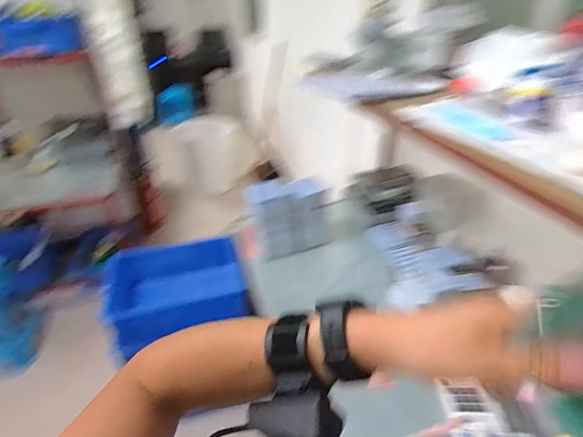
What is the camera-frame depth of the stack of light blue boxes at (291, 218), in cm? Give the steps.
Opposite edges: (244, 195), (326, 195)
Physical span parallel to the image plane ≈ 29.9 cm
Apparent span = 326 − 244 = 82 px
Focal length ≈ 360 px
Distance = focal length × physical span / apparent span = 360 × 29.9 / 82 = 131.3 cm
